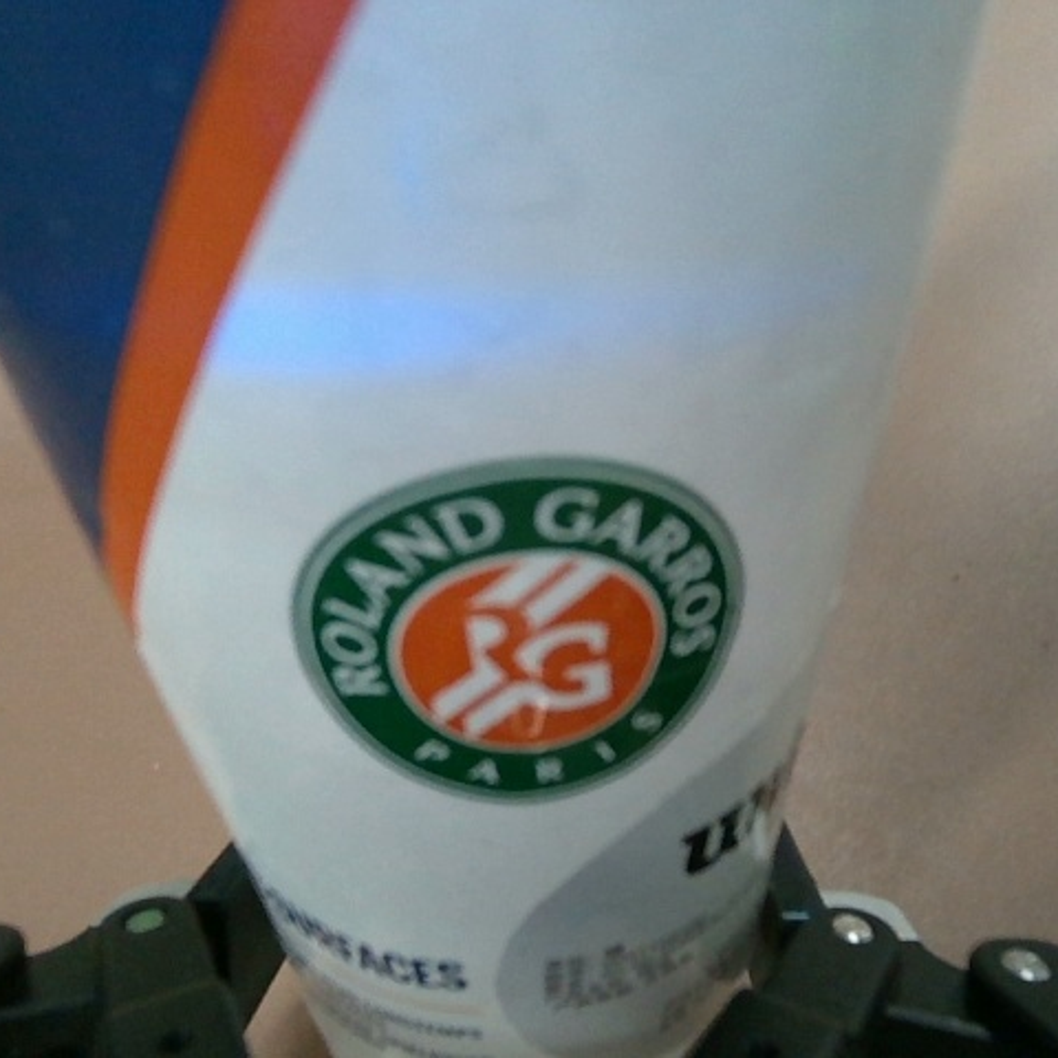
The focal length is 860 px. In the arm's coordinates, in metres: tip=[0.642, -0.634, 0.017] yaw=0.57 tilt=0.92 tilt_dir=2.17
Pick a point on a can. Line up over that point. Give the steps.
Can: pixel (527, 441)
Where the gripper would land: (533, 907)
Offset right in the picture ~ 0.013 m
Offset up in the picture ~ -0.031 m (measured parallel to the ground, though from here the point appears above the landing spot)
Picture right, in the arm's axes = (cos(yaw), sin(yaw)) = (cos(0.57), sin(0.57)) = (0.842, 0.540)
Picture up, in the arm's axes = (-sin(yaw), cos(yaw)) = (-0.540, 0.842)
Move = offset right * picture right + offset up * picture up = 0.013 * (0.842, 0.540) + (-0.031) * (-0.540, 0.842) = (0.028, -0.019) m
Goal = tip + move = (0.642, -0.634) + (0.028, -0.019) = (0.670, -0.653) m
Distance to move = sqrt(0.028**2 + (-0.019)**2) = 0.034 m
Lined up before moving (within 0.02 m)? 0.034 >= 0.02, so no
